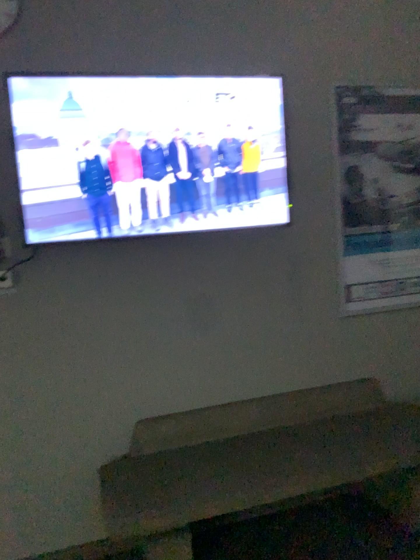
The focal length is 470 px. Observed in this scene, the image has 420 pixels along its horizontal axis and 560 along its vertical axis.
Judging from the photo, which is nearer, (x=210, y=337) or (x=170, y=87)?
(x=170, y=87)

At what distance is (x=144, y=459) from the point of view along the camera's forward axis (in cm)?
214

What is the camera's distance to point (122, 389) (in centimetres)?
223

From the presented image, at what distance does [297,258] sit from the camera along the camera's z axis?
7.96 feet

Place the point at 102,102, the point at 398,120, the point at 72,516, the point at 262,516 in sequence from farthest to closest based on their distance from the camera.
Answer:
the point at 398,120, the point at 262,516, the point at 72,516, the point at 102,102

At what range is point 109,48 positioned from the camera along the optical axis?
210cm

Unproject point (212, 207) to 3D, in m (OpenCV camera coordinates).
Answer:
(0.02, -0.32, 2.24)

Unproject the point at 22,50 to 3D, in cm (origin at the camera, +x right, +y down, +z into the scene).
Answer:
(-80, -95, 200)

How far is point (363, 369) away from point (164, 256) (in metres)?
1.27

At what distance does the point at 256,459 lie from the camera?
206 cm

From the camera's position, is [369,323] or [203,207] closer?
[203,207]

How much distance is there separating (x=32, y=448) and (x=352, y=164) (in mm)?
2118

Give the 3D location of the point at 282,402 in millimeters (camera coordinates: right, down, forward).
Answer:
(378, 664, 2414)

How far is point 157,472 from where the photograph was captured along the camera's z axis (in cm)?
200

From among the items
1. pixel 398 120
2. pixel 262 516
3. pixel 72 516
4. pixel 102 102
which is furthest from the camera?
pixel 398 120

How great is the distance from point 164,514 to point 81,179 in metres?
1.41

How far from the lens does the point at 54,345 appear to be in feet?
6.98

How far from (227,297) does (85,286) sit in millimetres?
690

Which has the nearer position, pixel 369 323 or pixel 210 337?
pixel 210 337

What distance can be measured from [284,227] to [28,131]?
4.19ft

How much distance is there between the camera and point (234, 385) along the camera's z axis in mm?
2383

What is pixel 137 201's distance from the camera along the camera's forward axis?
211 centimetres

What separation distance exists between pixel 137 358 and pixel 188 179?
0.88 metres
